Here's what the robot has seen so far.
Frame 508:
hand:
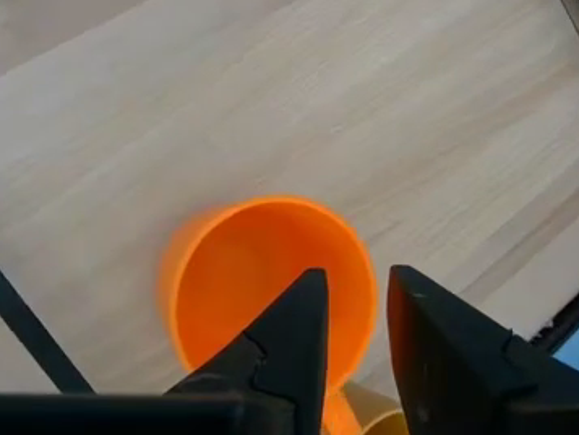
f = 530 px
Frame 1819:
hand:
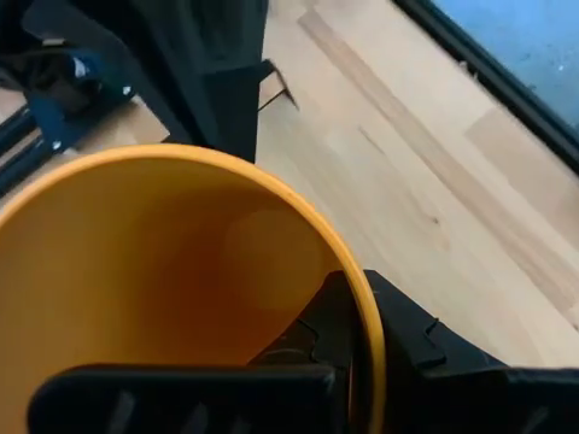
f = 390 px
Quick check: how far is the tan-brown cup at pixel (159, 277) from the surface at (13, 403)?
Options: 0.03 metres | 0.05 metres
0.05 metres
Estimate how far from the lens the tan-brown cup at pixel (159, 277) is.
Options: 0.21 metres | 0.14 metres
0.14 metres
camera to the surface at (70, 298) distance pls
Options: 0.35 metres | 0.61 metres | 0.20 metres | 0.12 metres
0.12 metres
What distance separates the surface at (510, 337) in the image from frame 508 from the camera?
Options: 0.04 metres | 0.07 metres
0.07 metres
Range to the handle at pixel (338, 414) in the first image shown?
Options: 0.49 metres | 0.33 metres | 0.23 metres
0.23 metres
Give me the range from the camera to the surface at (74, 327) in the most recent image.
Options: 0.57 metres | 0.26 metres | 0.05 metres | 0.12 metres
0.12 metres
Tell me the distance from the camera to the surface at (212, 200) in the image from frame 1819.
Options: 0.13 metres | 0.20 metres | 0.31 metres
0.13 metres
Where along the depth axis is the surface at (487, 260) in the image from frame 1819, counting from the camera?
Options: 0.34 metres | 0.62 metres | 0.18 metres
0.34 metres
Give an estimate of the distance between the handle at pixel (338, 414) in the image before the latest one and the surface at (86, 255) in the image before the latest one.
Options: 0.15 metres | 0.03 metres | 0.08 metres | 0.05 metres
0.15 metres
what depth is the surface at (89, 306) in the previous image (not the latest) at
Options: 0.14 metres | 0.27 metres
0.27 metres
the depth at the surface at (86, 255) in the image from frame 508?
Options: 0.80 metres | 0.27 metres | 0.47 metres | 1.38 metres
0.27 metres
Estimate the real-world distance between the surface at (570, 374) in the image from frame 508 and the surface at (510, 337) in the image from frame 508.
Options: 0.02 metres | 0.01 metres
0.01 metres
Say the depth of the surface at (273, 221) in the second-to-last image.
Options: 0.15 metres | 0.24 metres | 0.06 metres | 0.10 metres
0.24 metres
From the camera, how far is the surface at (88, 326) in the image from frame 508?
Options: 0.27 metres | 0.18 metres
0.27 metres
